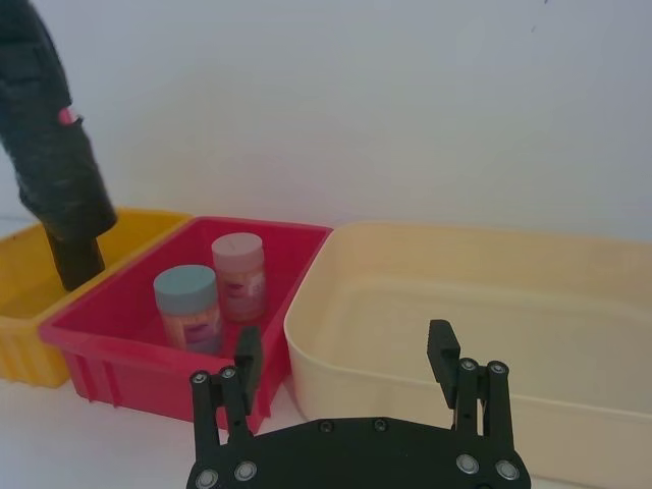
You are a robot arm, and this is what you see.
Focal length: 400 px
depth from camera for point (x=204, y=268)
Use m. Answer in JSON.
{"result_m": 0.344}
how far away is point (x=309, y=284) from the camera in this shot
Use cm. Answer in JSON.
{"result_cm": 34.6}
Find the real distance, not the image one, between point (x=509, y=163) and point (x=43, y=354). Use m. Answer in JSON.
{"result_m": 0.478}
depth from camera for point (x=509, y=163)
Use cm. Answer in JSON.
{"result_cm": 44.0}
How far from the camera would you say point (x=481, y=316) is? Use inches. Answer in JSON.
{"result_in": 16.5}
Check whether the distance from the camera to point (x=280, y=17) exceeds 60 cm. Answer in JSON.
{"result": false}
